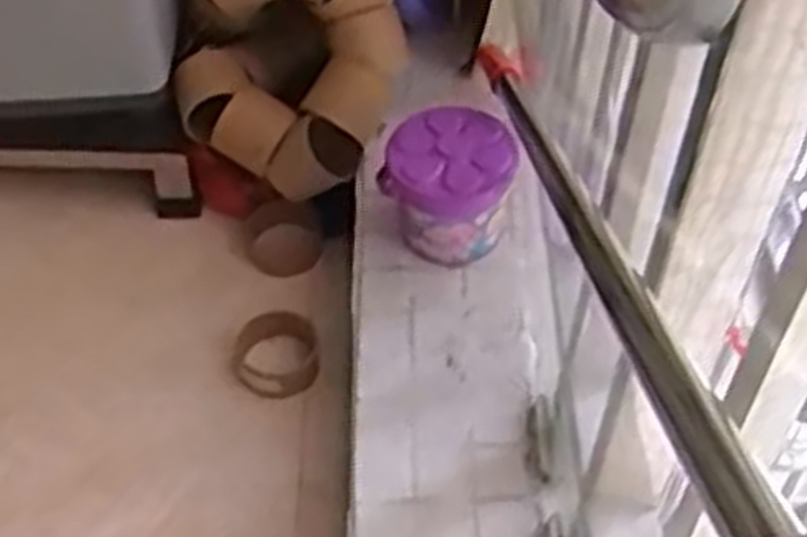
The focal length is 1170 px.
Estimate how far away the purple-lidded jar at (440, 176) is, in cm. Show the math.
Edges: (448, 104), (448, 267)
Real size ≈ 16.4 cm
Size in the image = 267 − 104 = 163 px
Depth = focal length × real size / size in the image = 1170 × 16.4 / 163 = 117.7 cm
